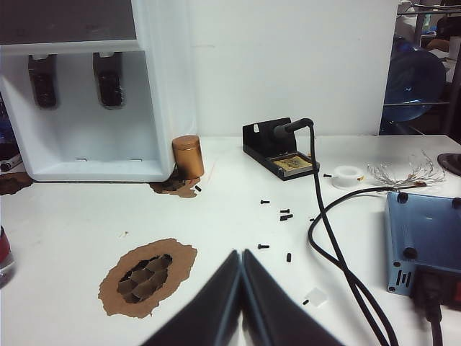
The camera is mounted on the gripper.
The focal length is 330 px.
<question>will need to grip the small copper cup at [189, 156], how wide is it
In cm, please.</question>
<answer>4.5cm</answer>
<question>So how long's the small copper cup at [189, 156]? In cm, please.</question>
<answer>7.7cm</answer>
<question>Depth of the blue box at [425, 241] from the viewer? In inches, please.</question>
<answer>13.2in</answer>
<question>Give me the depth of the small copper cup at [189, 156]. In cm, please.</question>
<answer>56.2cm</answer>
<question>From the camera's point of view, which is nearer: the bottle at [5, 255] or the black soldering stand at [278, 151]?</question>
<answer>The bottle</answer>
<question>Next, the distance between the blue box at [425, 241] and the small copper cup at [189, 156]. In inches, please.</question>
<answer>14.5in</answer>
